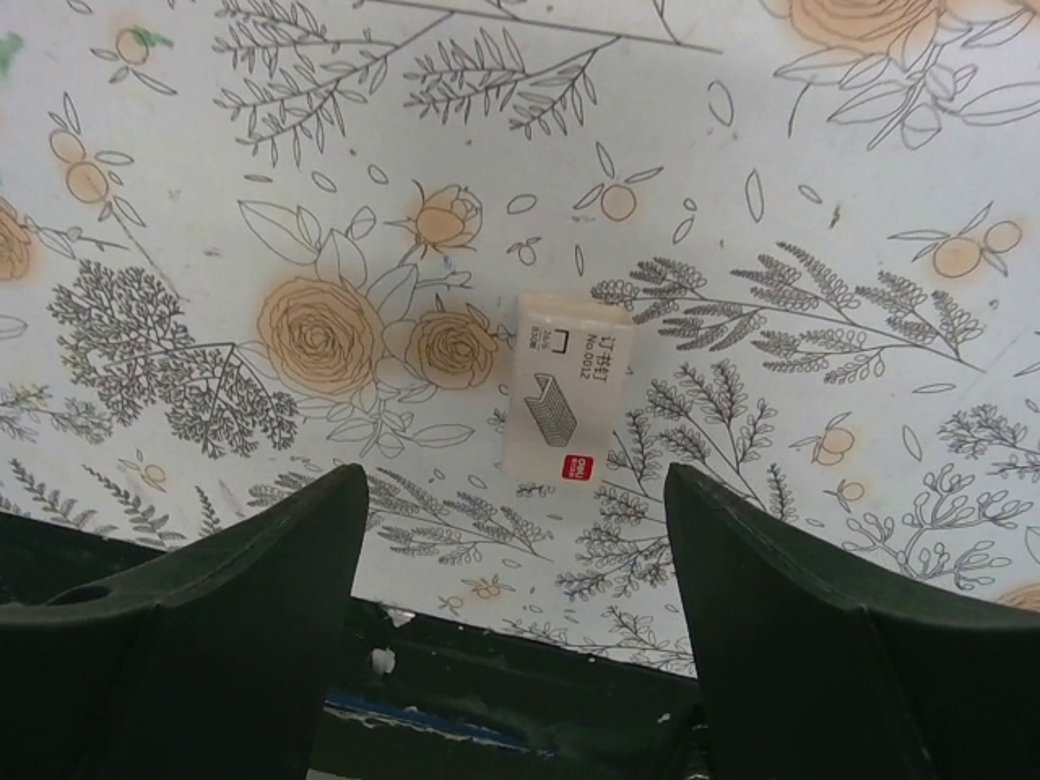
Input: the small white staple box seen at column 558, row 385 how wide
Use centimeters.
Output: About 3.1 centimeters.
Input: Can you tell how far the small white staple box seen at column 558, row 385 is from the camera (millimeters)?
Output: About 179 millimeters.
